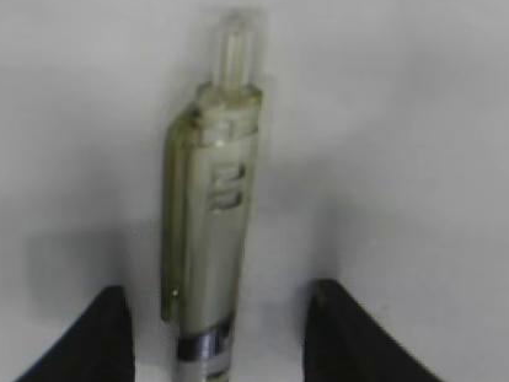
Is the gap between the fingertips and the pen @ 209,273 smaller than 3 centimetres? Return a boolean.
True
